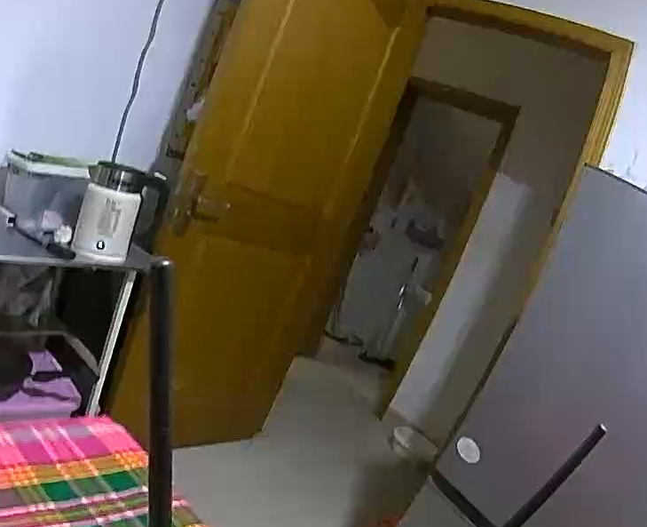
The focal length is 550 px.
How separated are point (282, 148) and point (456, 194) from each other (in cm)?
221.8

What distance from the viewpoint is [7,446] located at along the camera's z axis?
508mm

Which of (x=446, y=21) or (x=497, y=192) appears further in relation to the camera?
(x=446, y=21)

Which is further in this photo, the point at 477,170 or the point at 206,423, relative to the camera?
the point at 477,170

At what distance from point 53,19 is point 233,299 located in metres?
1.083

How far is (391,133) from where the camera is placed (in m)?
3.551

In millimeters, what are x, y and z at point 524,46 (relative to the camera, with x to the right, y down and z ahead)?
(1247, -1340, 2934)

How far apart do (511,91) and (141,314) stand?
2.482 m

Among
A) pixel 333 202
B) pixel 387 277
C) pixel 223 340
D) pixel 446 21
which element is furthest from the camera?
pixel 387 277

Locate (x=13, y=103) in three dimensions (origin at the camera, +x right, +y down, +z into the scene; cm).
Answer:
(-83.6, -52.4, 137.3)

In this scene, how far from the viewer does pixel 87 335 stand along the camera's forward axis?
4.966 ft

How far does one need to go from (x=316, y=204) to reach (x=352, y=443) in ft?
4.284

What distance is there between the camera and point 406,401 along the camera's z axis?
124.01 inches

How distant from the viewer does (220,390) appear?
6.353ft

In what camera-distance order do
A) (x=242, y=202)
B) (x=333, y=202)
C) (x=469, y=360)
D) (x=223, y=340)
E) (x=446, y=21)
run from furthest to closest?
(x=446, y=21), (x=469, y=360), (x=333, y=202), (x=223, y=340), (x=242, y=202)

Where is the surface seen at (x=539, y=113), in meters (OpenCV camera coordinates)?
(1.240, -0.902, 2.848)

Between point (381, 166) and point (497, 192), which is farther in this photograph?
point (381, 166)

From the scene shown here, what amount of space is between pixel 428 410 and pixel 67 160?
2382mm

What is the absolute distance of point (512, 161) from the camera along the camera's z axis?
2929 millimetres

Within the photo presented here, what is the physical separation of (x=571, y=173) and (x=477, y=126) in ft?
2.904

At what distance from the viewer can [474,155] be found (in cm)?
349.9

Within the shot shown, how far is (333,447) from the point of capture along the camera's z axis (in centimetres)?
249.9

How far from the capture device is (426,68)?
331.6 cm
